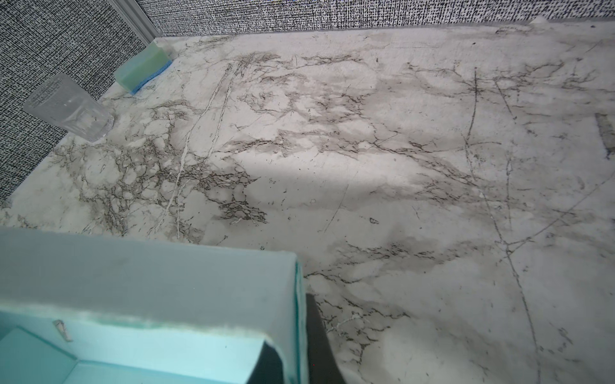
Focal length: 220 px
the teal sponge block at column 146, row 66 max extent: 11 centimetres.
the teal sponge block at column 146, row 66 physical width: 6 centimetres.
